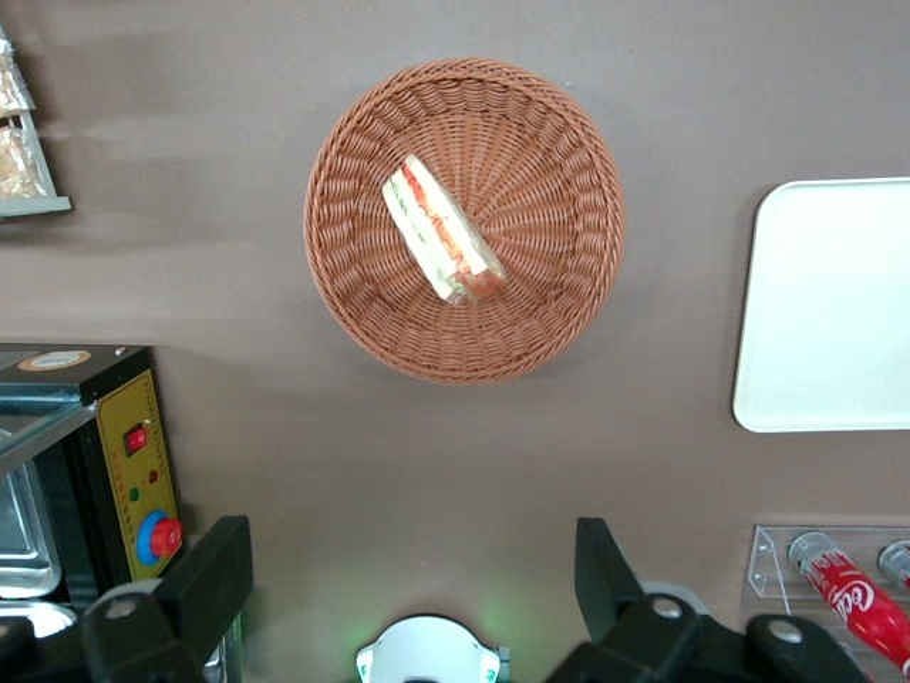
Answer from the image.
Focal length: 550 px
[request] from the fingertips, is the sandwich @ 442,234 under 190 mm away
A: Yes B: No
[reply] B
[request] Compute the distance along the gripper's forward axis from the finger tips to the basket @ 555,306.
A: 278 mm B: 403 mm
[reply] B
[request] In which direction and by how much should the end effector translate sideways to align with the basket @ 555,306?
A: 112 mm to the left B: 112 mm to the right
[reply] B
